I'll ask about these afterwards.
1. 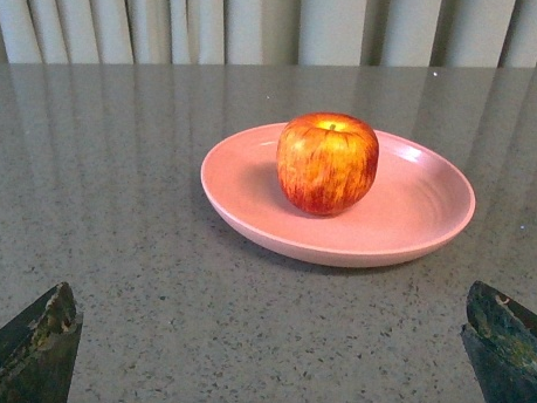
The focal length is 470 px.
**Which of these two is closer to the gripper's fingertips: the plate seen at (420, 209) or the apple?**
apple

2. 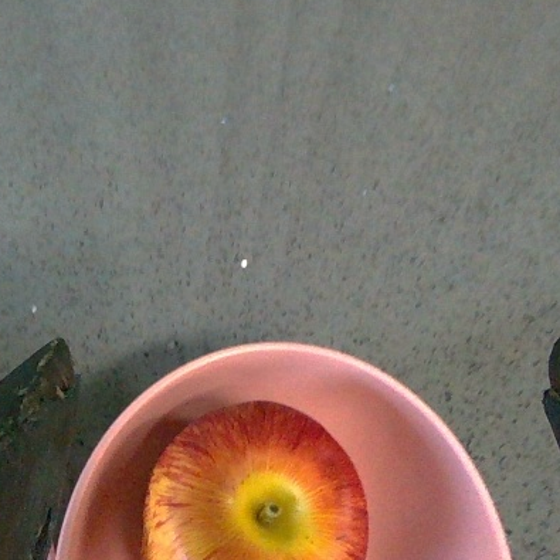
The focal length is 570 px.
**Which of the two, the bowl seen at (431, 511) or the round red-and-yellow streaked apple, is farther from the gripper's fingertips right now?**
bowl

